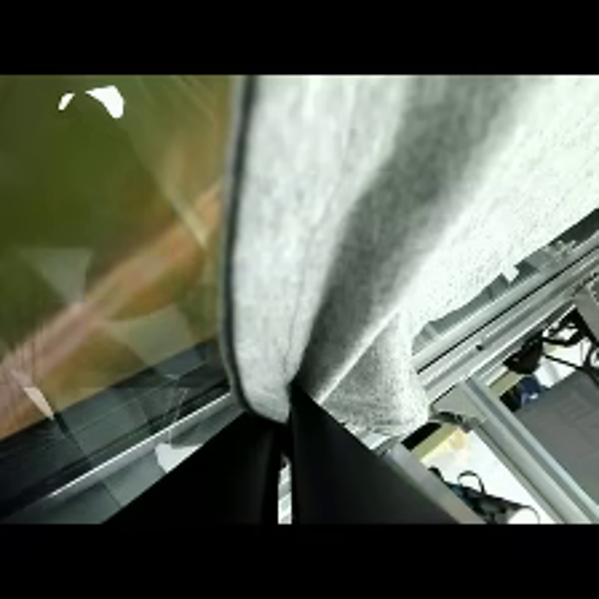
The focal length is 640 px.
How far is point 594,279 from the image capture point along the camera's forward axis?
20.39 inches

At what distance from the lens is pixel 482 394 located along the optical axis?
0.437 metres

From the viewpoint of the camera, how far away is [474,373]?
17.50 inches

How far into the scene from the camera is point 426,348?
1.274 ft

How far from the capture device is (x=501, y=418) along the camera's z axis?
1.419 feet

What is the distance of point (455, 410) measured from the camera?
1.416 ft

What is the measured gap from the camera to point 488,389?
0.443 metres

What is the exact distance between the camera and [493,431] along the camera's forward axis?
432mm
